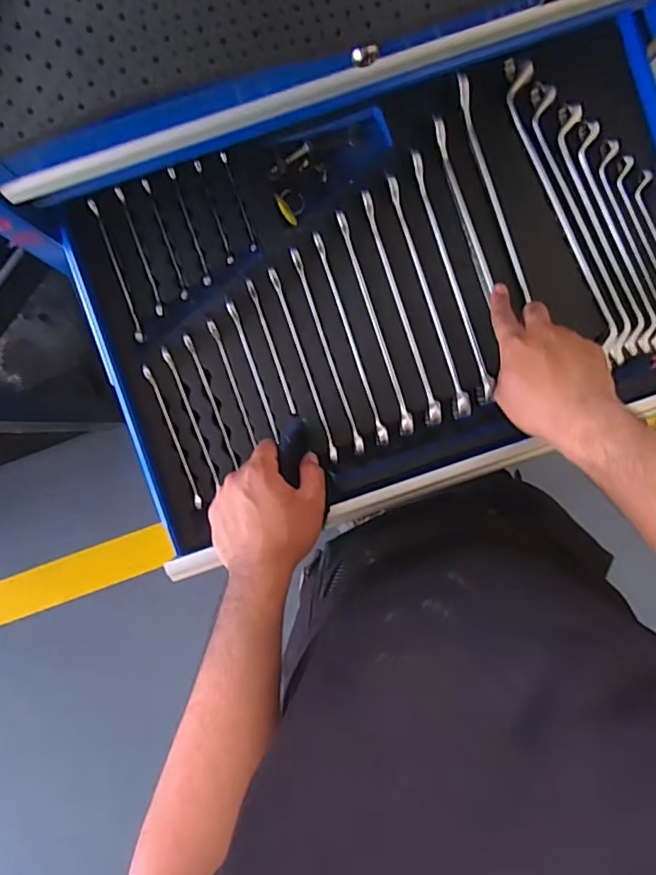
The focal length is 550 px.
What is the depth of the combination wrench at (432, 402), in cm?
53.6
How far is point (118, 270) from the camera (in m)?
0.532
